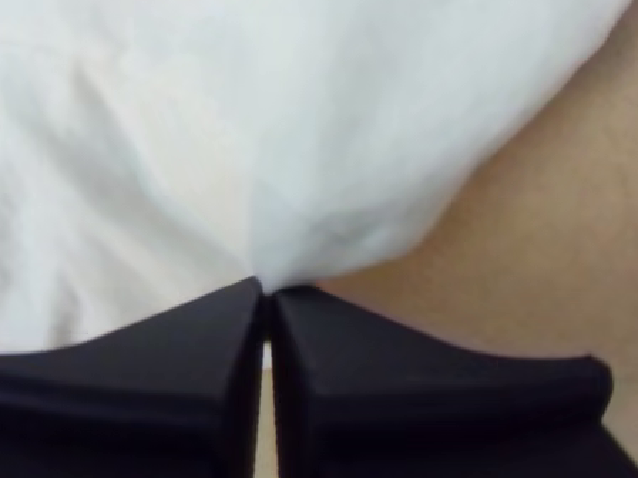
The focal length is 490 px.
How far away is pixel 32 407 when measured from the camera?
0.118 feet

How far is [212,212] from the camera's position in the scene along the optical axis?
0.116 metres

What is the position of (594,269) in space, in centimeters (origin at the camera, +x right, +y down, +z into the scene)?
(6.7, 1.0, 10.5)

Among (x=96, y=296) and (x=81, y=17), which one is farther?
(x=96, y=296)

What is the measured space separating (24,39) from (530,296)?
0.155 meters

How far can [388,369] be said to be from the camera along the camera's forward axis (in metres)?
0.054

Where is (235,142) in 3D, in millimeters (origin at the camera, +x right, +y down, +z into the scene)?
(-19, -22, 109)

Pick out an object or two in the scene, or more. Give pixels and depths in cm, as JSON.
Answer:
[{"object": "t-shirt", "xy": [184, 19], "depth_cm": 10.4}]

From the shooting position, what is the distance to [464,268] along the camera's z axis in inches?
4.45

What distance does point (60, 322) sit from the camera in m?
0.143

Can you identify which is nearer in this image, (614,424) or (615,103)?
(615,103)

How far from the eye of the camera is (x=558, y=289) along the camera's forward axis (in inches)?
4.30

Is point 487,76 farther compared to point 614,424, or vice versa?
point 614,424

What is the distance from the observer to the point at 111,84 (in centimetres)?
11.4

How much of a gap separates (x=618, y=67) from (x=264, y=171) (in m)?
0.084

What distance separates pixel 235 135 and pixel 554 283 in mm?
84

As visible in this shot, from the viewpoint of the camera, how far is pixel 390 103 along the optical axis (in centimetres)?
9.6

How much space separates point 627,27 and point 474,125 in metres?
0.044
